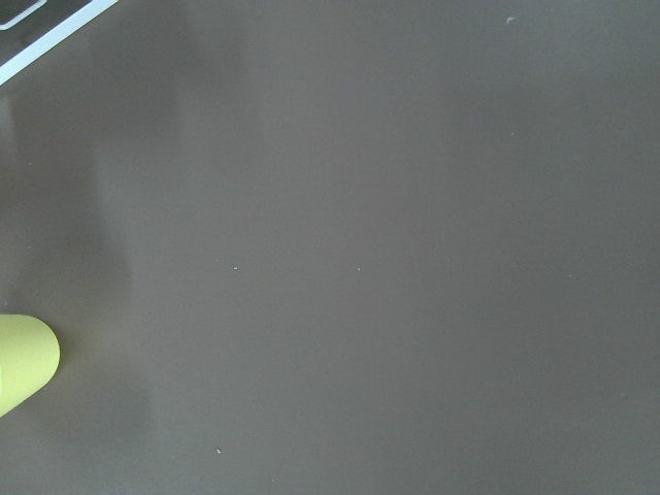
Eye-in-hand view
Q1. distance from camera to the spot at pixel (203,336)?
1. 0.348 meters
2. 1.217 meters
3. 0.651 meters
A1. 1.

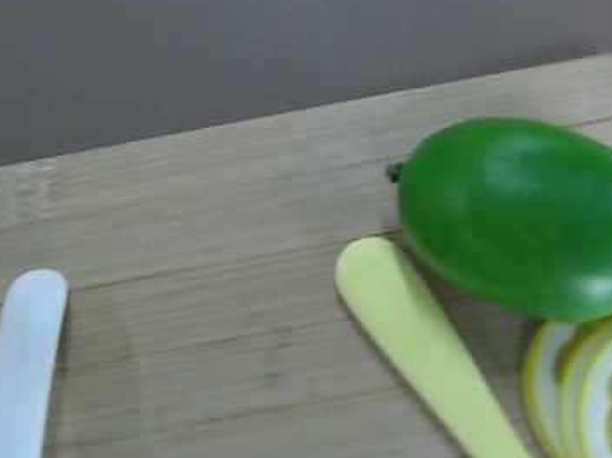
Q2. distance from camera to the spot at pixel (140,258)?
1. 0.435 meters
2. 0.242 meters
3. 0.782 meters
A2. 2.

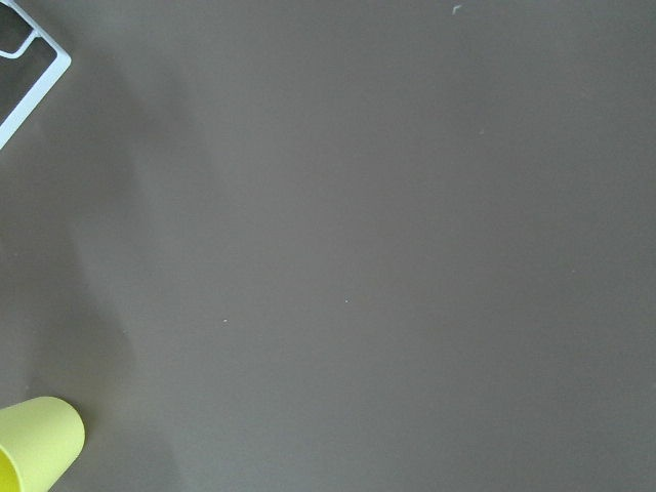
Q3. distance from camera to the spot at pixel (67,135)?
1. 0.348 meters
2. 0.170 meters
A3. 1.

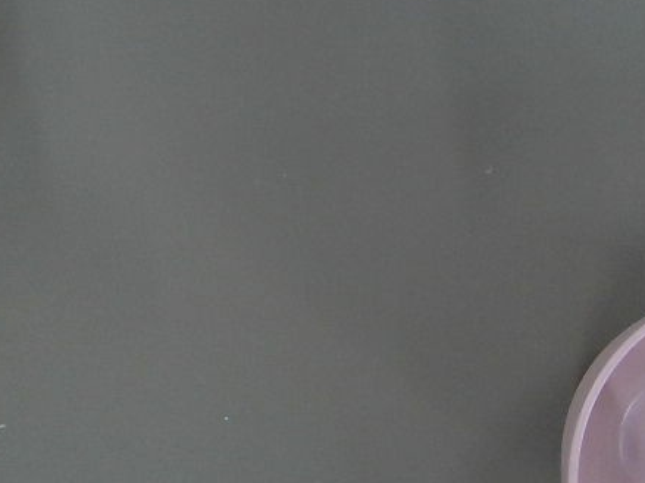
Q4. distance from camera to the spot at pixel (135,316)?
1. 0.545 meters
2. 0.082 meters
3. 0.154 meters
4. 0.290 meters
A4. 4.

